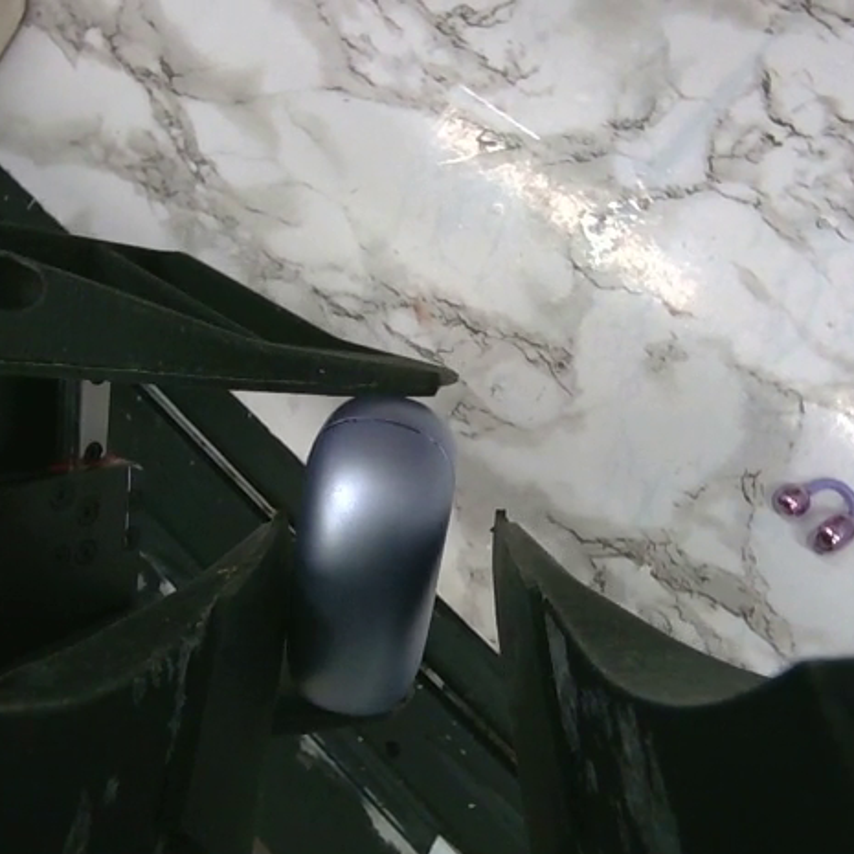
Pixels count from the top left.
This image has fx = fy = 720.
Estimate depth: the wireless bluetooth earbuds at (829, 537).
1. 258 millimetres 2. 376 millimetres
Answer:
1
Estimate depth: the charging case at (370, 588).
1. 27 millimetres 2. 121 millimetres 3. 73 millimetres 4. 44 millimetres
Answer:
2
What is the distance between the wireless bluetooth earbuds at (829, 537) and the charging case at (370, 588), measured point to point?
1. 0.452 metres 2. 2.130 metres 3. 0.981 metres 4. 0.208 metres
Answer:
4
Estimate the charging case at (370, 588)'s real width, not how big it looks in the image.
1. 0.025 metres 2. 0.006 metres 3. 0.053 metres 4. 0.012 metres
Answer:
1
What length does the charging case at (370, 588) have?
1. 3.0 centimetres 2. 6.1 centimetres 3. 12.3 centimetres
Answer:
2
